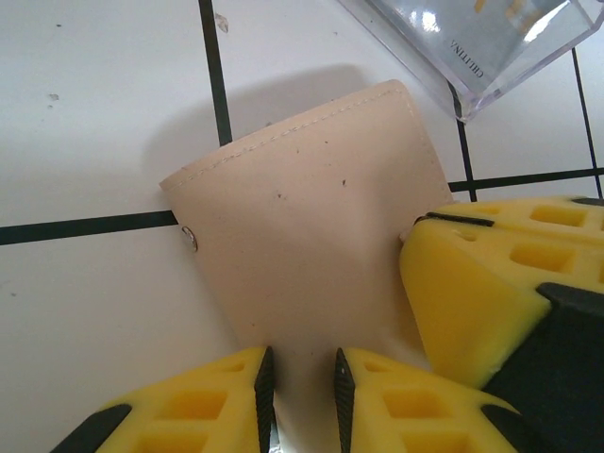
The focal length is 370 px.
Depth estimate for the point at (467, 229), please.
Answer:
The point at (467, 229) lies at roughly 3.3 inches from the camera.
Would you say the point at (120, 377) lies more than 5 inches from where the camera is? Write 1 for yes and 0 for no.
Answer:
0
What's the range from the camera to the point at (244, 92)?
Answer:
From the viewpoint of this photo, the point at (244, 92) is 4.4 inches away.
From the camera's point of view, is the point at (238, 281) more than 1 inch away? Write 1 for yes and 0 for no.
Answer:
1
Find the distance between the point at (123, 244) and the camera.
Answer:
Along the camera's viewing axis, the point at (123, 244) is 3.6 inches out.
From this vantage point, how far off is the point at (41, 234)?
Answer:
The distance from the camera to the point at (41, 234) is 3.3 inches.
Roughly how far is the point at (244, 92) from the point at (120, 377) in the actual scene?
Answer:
The vector from the point at (244, 92) to the point at (120, 377) has a length of 3.3 inches.
